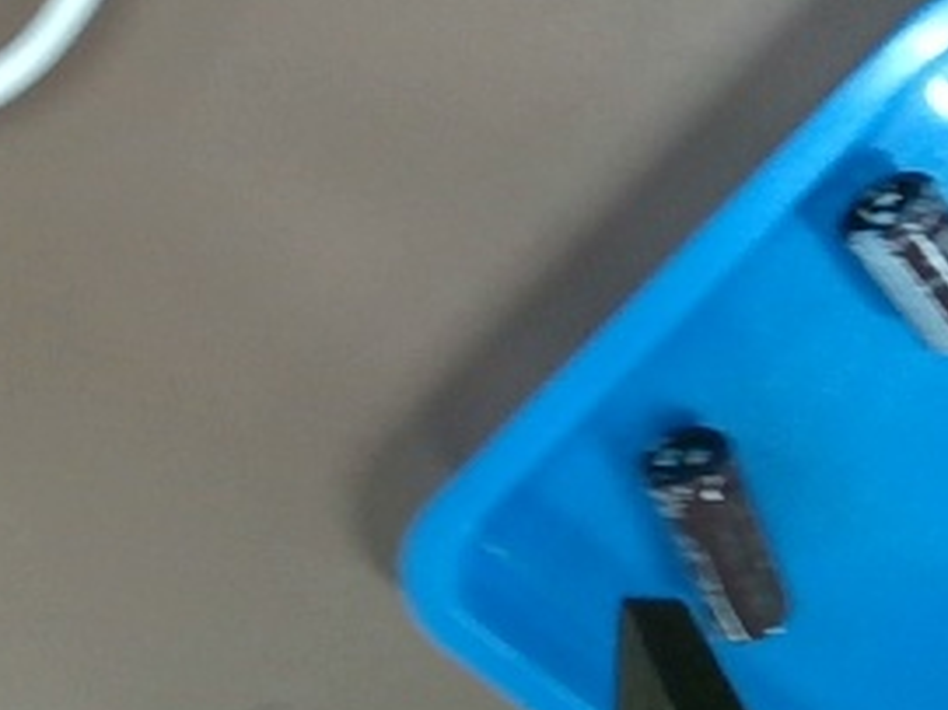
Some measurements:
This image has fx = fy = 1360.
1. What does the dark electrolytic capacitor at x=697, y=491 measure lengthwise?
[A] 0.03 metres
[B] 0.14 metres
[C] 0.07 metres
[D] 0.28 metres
C
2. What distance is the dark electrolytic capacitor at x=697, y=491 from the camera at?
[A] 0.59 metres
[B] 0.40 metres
B
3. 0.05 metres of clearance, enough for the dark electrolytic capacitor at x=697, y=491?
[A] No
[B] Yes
B
